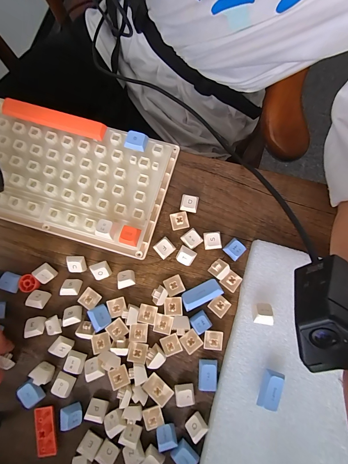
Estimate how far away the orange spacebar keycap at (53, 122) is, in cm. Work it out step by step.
Opposite edges: (2, 105), (104, 133)
Physical size ≈ 11.6 cm
Size in pixels = sqrt((104 - 2)^2 + (133 - 105)^2) = 106 px
Focal length ≈ 250 px
Distance from the camera = focal length * physical size / size in pixels = 250 * 11.6 / 106 = 27.4 cm
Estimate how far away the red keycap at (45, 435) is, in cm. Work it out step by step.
Opposite edges: (43, 406), (47, 457)
Physical size ≈ 4.9 cm
Size in pixels = sqrt((47 - 43)^2 + (457 - 406)^2) = 51 px
Distance from the camera = focal length * physical size / size in pixels = 250 * 4.9 / 51 = 24.0 cm
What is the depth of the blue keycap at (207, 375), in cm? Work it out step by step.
Opposite edges: (208, 359), (207, 392)
Physical size ≈ 3.2 cm
Size in pixels = sqrt((208 - 207)^2 + (392 - 359)^2) = 33 px
Distance from the camera = focal length * physical size / size in pixels = 250 * 3.2 / 33 = 24.2 cm
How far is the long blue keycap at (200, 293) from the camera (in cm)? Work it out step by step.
Opposite edges: (183, 303), (219, 285)
Physical size ≈ 4.2 cm
Size in pixels = sqrt((219 - 183)^2 + (303 - 285)^2) = 40 px
Distance from the camera = focal length * physical size / size in pixels = 250 * 4.2 / 40 = 26.2 cm
